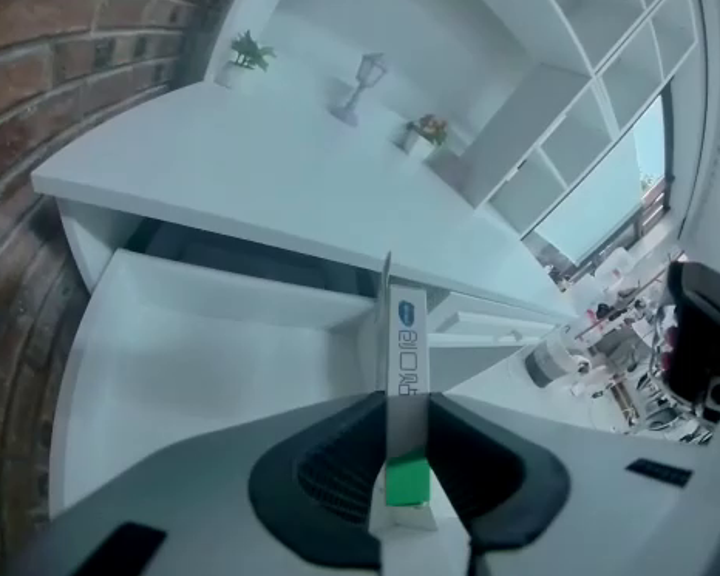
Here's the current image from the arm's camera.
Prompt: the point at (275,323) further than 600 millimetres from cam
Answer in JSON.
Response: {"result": false}

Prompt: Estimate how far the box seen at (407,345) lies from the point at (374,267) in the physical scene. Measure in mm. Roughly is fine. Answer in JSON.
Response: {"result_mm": 112}

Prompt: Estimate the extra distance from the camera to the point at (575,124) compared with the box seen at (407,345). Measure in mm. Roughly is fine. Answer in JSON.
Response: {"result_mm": 395}

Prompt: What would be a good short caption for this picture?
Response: Gripper holding a small box by an open white drawer

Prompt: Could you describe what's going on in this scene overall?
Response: A robot gripper is working beside a white piece of furniture with an open, empty-looking drawer, next to a brick wall. Small potted plants and a lantern-shaped ornament stand on the white top, with white shelving behind them. Off to the right is a cluttered area with many assorted items.

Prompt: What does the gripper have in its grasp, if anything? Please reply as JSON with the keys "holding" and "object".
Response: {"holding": true, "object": "slim white box with an open flap, a blue logo and a green patch"}

